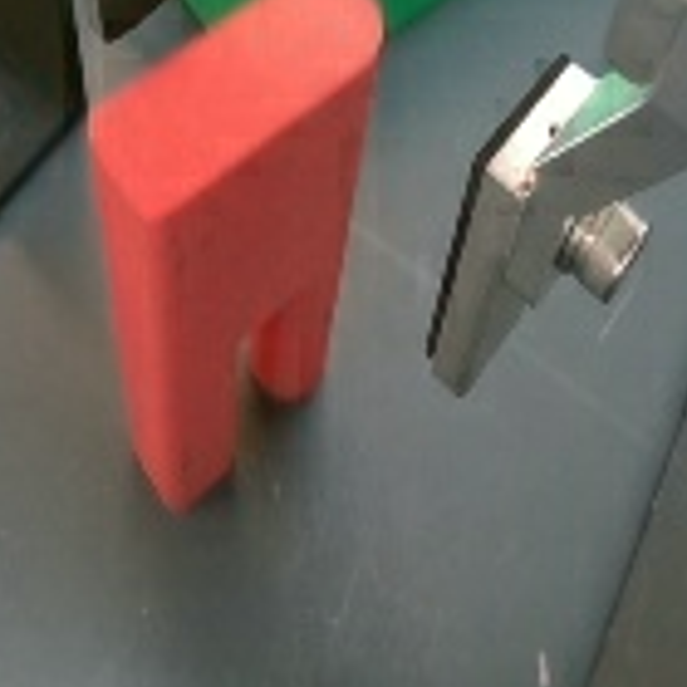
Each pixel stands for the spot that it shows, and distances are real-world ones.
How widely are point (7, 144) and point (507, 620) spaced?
0.194 m

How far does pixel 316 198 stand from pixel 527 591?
10.8cm

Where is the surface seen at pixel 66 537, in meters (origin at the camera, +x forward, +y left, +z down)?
(0.207, 0.077, 0.041)

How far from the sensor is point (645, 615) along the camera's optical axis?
0.684 feet

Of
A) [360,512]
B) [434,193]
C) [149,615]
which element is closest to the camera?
[149,615]

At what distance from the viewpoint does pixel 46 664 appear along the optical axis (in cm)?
19.3

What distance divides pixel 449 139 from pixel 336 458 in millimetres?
107

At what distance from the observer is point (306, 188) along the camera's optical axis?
16.3cm

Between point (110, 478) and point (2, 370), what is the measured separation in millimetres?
44

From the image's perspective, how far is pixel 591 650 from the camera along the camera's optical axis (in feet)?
0.716

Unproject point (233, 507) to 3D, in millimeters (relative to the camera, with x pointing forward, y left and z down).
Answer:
(218, 32, 35)

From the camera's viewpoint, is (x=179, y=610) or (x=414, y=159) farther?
(x=414, y=159)

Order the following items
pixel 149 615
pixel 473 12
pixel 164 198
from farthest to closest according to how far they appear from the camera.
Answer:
pixel 473 12
pixel 149 615
pixel 164 198

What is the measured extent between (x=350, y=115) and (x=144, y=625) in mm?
115

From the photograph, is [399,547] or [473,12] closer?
[399,547]

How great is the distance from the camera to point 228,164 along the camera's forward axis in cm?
13.8

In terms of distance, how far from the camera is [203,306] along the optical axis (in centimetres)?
15.9

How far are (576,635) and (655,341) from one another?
0.272 feet

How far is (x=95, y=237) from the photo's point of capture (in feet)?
0.810

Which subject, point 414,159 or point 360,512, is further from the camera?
point 414,159

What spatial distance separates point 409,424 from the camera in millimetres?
237

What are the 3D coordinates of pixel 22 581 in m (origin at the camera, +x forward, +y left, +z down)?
(0.200, 0.087, 0.049)

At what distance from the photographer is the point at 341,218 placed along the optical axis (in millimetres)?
184
